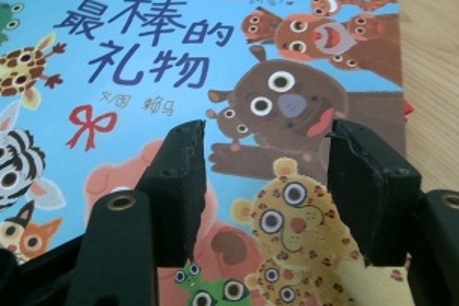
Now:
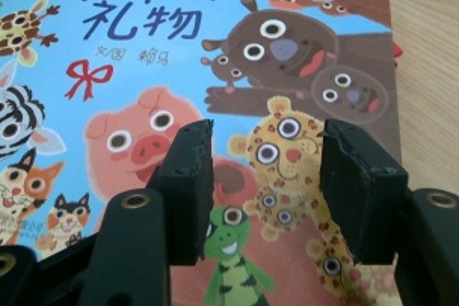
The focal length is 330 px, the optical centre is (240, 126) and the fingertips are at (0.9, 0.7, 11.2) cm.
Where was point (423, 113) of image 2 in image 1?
[432, 175]
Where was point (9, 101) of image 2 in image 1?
[10, 147]
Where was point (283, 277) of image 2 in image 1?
out of view
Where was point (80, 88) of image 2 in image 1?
[83, 136]
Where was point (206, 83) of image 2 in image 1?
[211, 139]
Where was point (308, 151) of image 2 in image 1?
[314, 221]
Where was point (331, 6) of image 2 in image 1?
[341, 60]
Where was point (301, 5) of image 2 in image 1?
[310, 56]
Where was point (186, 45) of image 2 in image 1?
[192, 95]
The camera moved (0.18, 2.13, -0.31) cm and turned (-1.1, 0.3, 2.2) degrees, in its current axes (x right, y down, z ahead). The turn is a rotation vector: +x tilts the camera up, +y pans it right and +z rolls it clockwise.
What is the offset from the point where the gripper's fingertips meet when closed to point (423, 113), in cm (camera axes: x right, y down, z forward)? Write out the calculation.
In image 1: (432, 175)
Lens distortion: small
Corrected for the turn = (432, 175) rotated by (1.1, -0.3, -2.2) degrees = (431, 161)
Parallax in y = 161 − 113 = 48 px
Pixels from centre = 161 − 126 = 35 px
Depth = (focal length × move down − pixels from centre × move ahead) / parallax = (330 × 2.13 − 35 × (-0.31)) / 48 = (702.9 − (-10.85)) / 48 = 713.75 / 48 = 14.9 cm
Right of the camera = (x − centre x) × depth / focal length = (423 − 240) × 14.9 / 330 = 8.3 cm
Down from the camera = (y − centre y) × depth / focal length = (113 − 126) × 14.9 / 330 = -0.6 cm
Offset = (right, down, depth) − fingertips = (8.3, -0.6, 14.9) − (0.9, 0.7, 11.2) = (7.4, -1.3, 3.7) cm
Between the fingers? no
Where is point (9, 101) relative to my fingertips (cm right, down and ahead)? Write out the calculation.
In image 1: (10, 147)
Lens distortion: small
Corrected for the turn = (10, 147) rotated by (1.1, -0.3, -2.2) degrees = (9, 150)
Parallax in y = 150 − 101 = 49 px
Pixels from centre = 150 − 126 = 24 px
Depth = (focal length × move down − pixels from centre × move ahead) / parallax = (330 × 2.13 − 24 × (-0.31)) / 49 = (702.9 − (-7.44)) / 49 = 710.34 / 49 = 14.5 cm
Right of the camera ≈ -10.3 cm
Down from the camera ≈ -1.1 cm
Offset = (right, down, depth) − fingertips = (-10.3, -1.1, 14.5) − (0.9, 0.7, 11.2) = (-11.2, -1.8, 3.3) cm
Between the fingers? no
